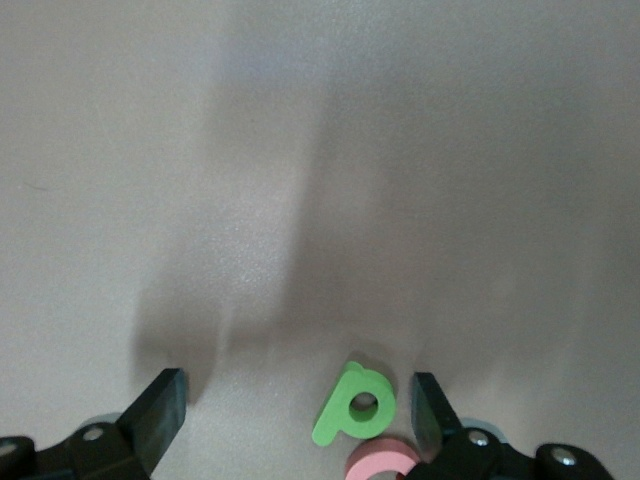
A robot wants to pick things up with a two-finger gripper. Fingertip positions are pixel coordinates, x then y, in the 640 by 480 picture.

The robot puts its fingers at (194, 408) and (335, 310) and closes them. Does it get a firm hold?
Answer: No

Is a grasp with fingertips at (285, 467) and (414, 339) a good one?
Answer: Yes

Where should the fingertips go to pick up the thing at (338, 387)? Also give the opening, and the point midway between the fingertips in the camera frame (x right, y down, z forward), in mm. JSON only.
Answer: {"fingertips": [[280, 454], [421, 355]], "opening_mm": 67, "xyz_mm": [10, 62, 147]}

